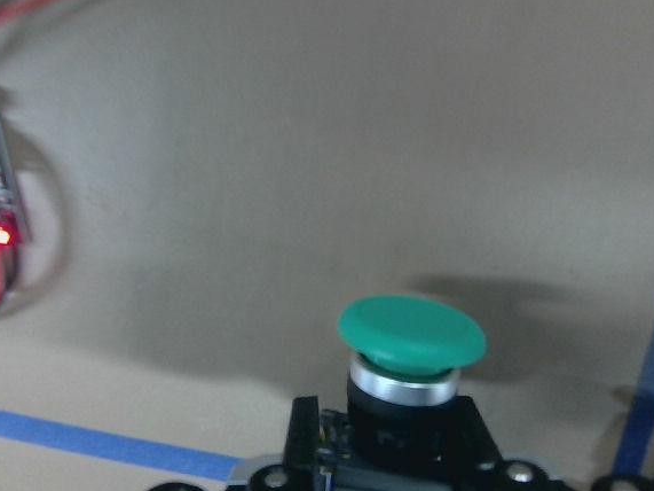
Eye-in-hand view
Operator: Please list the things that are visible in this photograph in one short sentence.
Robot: The photograph shows a green-topped push button, parts of a black gripper, strips of blue tape, and a partly visible device with a red light.
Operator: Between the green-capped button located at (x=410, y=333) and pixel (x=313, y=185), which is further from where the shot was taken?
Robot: pixel (x=313, y=185)
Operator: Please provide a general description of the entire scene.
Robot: A green-topped push button with a silver collar and a black body appears at the black gripper near the bottom of the view, above a plain, pale surface. Blue strips resembling tape run across the lower left and along the right edge. At the left edge, a blurred, partly visible device shows a glowing red light.
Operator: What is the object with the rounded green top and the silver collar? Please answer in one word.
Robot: Button
